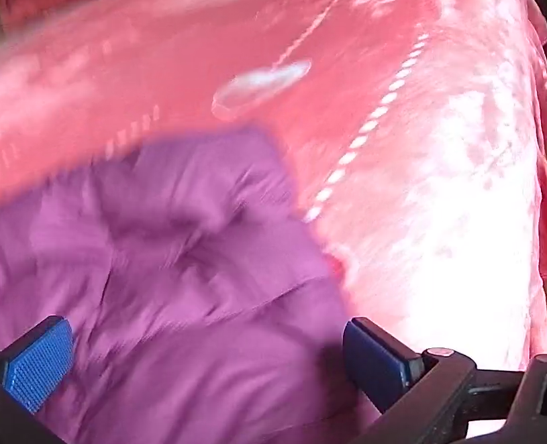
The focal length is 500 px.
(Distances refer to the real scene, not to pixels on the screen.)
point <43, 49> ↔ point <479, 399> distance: 1045 millimeters
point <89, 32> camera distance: 846 millimeters
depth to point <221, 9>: 647 millimeters
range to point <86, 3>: 1234 millimeters
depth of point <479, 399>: 85 millimeters
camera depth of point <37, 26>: 1341 millimeters
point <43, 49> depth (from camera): 910 millimeters
